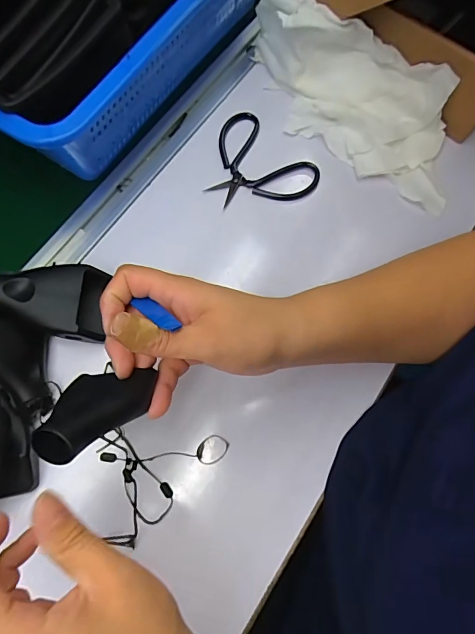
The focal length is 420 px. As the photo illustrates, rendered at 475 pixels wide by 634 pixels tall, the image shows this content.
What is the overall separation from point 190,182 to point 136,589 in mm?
354

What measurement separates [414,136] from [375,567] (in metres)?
0.405

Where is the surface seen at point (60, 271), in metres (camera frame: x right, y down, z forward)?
(-0.153, -0.039, 0.366)

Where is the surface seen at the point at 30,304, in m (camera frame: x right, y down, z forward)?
(-0.170, -0.010, 0.348)

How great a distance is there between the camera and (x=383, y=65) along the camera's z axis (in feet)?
1.429

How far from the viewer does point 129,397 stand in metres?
0.279

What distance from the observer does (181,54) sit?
1.364 ft

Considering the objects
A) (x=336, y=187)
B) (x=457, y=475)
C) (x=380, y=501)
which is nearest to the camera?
(x=457, y=475)

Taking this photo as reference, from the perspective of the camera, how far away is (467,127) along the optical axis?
43.6 centimetres

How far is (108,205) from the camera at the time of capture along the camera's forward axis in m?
0.429

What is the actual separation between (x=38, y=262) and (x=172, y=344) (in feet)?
0.744

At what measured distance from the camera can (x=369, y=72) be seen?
438 millimetres

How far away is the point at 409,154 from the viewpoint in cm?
44.1

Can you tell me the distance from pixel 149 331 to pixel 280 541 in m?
0.213

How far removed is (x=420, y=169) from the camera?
44.1 centimetres

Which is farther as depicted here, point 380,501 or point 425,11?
point 425,11

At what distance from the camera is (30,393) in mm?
344

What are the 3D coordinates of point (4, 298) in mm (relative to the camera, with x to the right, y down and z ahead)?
(-190, -15, 345)

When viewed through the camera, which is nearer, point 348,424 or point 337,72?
point 348,424

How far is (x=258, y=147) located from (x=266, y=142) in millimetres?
12

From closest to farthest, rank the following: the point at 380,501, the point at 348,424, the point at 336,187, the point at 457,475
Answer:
the point at 457,475 < the point at 380,501 < the point at 348,424 < the point at 336,187

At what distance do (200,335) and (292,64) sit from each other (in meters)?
0.342

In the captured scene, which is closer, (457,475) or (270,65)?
(457,475)
